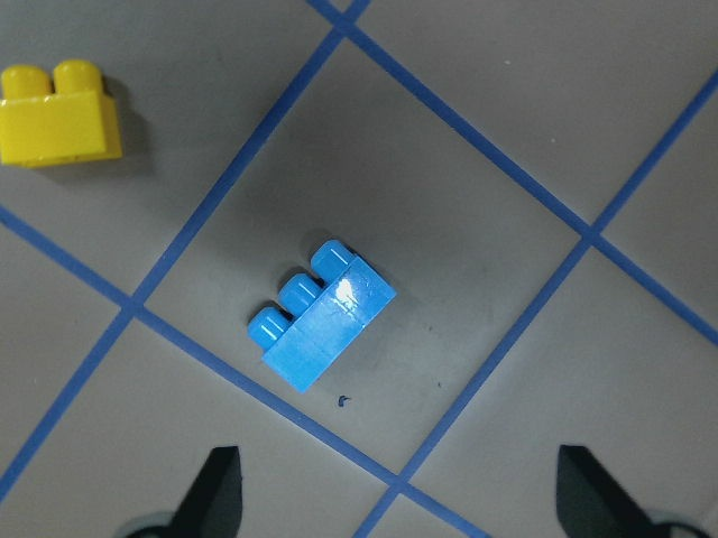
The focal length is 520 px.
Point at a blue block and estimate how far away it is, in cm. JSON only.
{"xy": [305, 339], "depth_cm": 35.0}
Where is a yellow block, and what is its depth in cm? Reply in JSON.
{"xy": [65, 126], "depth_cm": 31.6}
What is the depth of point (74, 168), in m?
0.349
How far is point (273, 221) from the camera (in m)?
0.367
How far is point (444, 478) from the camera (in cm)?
40.6
